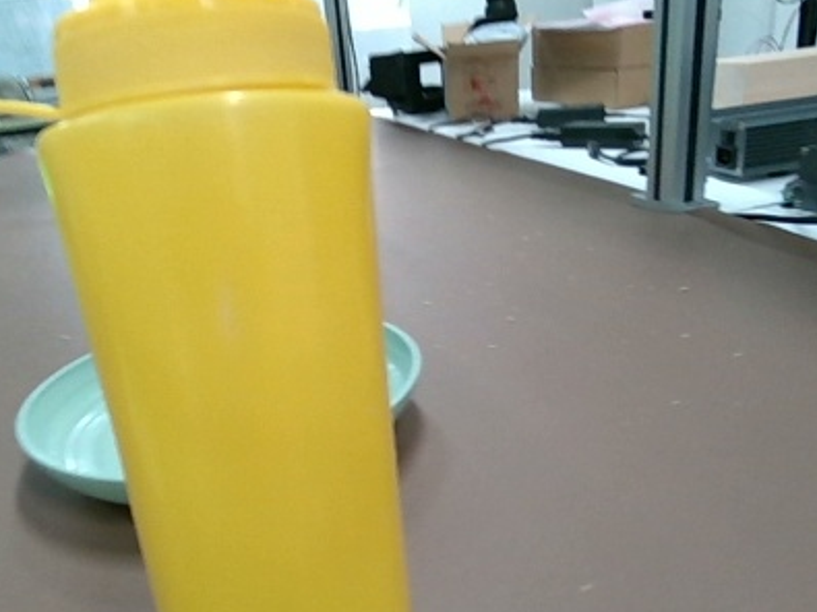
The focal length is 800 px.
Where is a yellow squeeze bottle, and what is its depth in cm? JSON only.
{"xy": [205, 156], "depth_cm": 8.4}
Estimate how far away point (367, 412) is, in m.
0.101
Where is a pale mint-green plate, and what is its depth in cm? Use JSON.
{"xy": [63, 424], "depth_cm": 40.0}
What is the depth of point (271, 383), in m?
0.092
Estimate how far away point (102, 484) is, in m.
0.322
